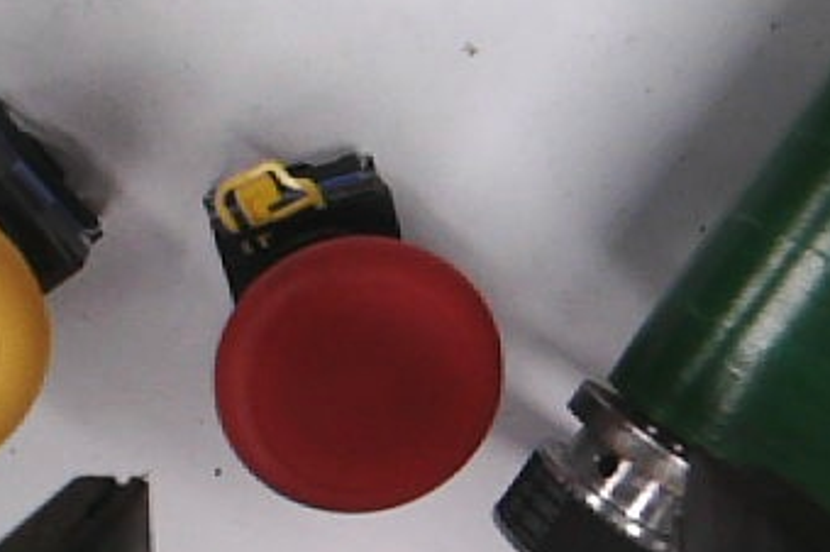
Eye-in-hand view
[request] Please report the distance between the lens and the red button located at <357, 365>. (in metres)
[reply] 0.158 m
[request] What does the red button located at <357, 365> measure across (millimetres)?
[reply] 38 mm
